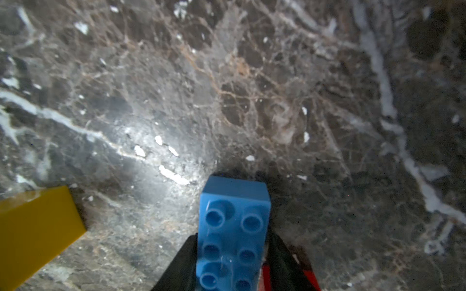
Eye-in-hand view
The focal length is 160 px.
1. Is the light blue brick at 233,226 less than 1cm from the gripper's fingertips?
no
